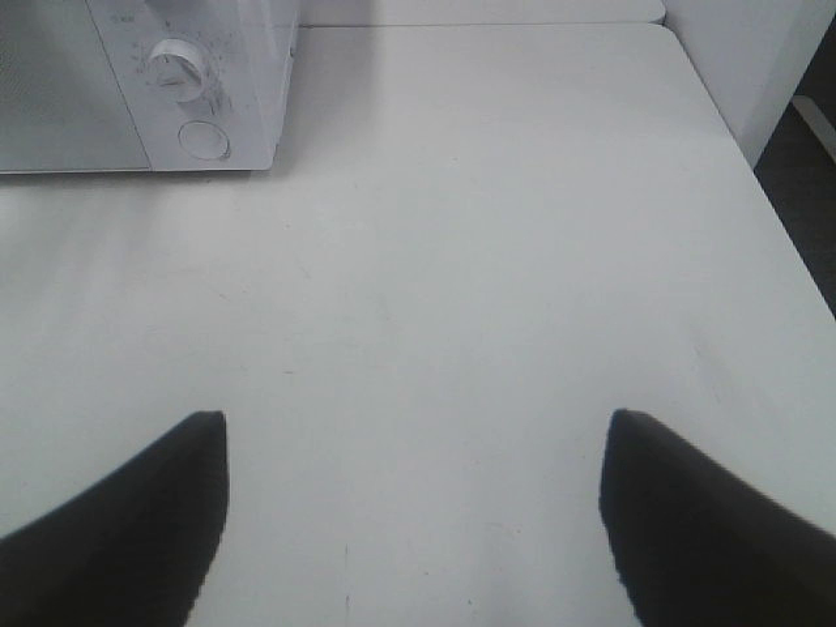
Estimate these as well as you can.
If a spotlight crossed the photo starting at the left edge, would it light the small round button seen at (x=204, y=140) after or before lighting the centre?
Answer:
before
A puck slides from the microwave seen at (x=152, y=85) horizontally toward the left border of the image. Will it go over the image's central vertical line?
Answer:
no
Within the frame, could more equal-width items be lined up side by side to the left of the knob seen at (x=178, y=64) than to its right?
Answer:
no
